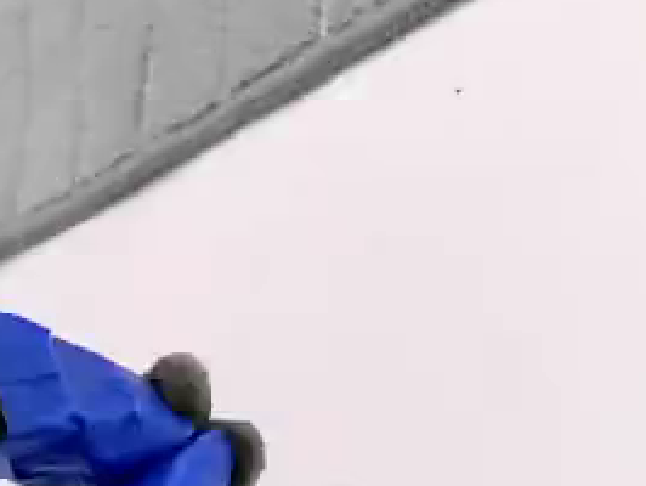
What's the distance to the surface at <547, 285> from the camera position? (Unit: centimeters) Tell me briefly.
The estimated depth of the surface at <547, 285> from the camera is 12.0 centimeters.

Give me the range from the camera to the surface at <389, 130>. (Unit: centimeters) Tell me briefly.
The surface at <389, 130> lies at roughly 14.7 centimeters from the camera.

What depth does the camera see the surface at <545, 270> at? (Unit: centimeters) Tell me briefly.
The distance from the camera to the surface at <545, 270> is 12.1 centimeters.

